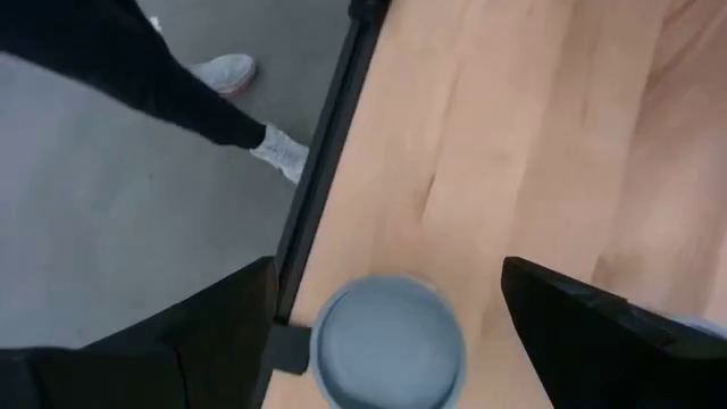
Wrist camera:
Q1. How far are the tips of the gripper jaws from the can near [390, 340]? Report lengths in cm. Format: JSON
A1. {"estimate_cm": 4.9}

